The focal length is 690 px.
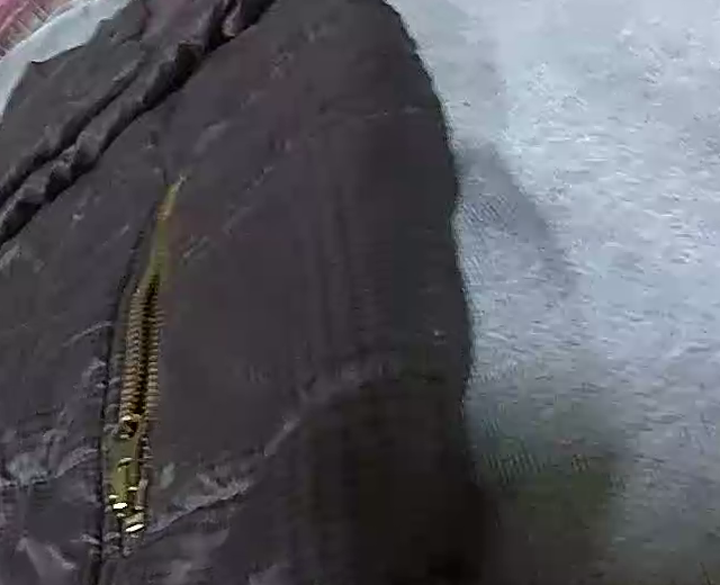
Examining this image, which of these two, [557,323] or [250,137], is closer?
[557,323]

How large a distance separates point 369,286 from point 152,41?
279mm

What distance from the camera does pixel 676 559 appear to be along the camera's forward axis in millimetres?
99

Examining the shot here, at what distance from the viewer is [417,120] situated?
18.6 centimetres

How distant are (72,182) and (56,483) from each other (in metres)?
0.237

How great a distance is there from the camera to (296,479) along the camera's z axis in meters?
0.114

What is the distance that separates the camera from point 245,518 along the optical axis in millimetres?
116

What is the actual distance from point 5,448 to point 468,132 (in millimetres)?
169

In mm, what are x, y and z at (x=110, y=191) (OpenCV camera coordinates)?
(-109, -49, 297)

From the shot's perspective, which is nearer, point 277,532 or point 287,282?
point 277,532

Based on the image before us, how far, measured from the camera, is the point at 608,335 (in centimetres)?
13.1

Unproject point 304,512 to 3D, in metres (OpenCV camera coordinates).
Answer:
(-0.009, 0.036, 0.108)

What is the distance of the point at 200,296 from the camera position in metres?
0.176

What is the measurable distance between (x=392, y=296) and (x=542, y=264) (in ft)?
0.121

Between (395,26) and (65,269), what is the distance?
0.162 metres

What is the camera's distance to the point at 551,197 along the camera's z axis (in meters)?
0.160

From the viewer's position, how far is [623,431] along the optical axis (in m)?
0.118

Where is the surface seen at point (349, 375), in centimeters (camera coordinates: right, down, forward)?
(-0.2, 1.5, 12.4)

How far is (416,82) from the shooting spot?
0.205 metres

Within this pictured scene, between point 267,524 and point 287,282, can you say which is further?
point 287,282

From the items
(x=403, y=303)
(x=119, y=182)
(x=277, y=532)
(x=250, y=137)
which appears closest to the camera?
(x=277, y=532)

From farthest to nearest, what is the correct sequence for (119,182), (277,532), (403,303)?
(119,182) → (403,303) → (277,532)

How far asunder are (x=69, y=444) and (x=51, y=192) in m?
0.232
